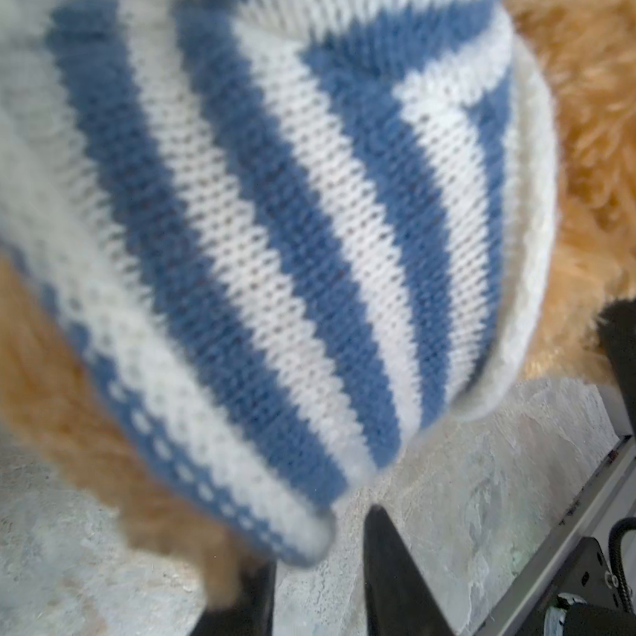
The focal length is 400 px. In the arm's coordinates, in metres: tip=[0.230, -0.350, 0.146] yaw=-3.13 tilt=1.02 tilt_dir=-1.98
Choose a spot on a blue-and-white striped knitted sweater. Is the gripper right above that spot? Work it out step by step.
Blue-and-white striped knitted sweater: pixel (252, 161)
Spot straight below the gripper: (155, 512)
Gap right in the picture ≈ -0.046 m (as if seen from straight overhead; perspective puts the point's pixel right of the landing spot)
Gap up in the picture ≈ 0.040 m
Picture right, in the arm's axes = (cos(yaw), sin(yaw)) = (cos(-3.13), sin(-3.13)) = (-1.000, -0.012)
Picture up, in the arm's axes = (-sin(yaw), cos(yaw)) = (0.012, -1.000)
Move = gap right × picture right + gap up × picture up = -0.046 × (-1.000, -0.012) + 0.040 × (0.012, -1.000) = (0.046, -0.039) m
Goal = tip + move = (0.230, -0.350) + (0.046, -0.039) = (0.276, -0.389) m
Distance to move = √(0.046² + (-0.039)²) = 0.060 m
Lined up (within 0.02 m)? 0.060 ≥ 0.02, so no
